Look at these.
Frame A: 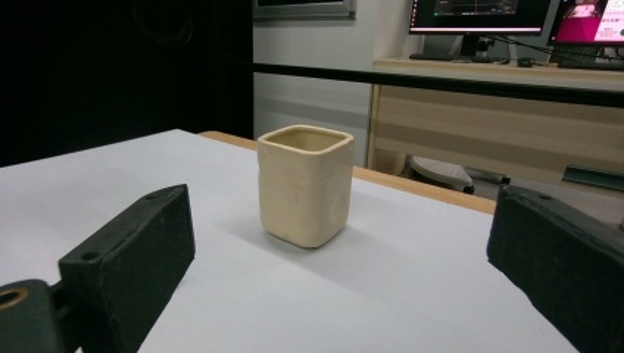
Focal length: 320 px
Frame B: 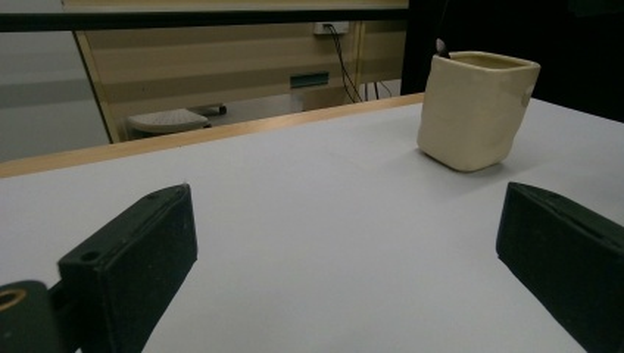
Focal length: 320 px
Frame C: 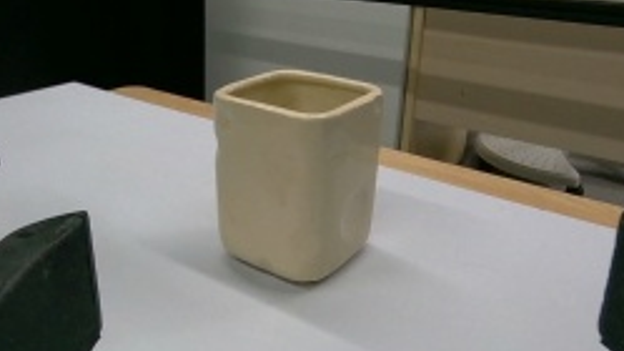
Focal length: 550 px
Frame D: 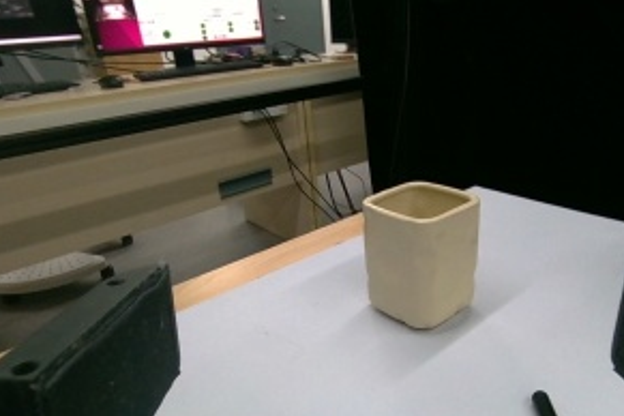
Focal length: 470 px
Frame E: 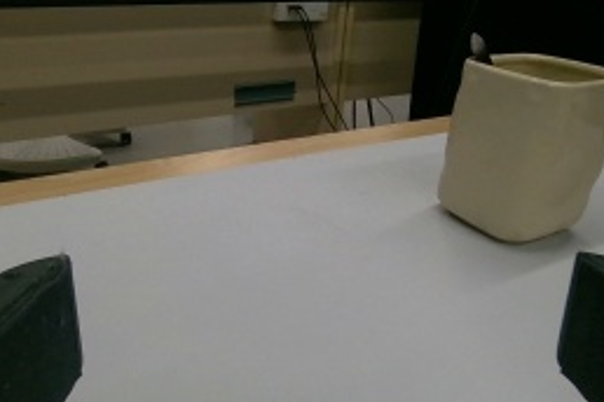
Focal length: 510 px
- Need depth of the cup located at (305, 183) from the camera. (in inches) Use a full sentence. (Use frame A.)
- The cup located at (305, 183) sits 11.4 in from the camera.
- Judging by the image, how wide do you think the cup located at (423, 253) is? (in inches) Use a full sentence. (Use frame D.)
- To fit around the cup located at (423, 253), the fingers should spread 3.8 in.
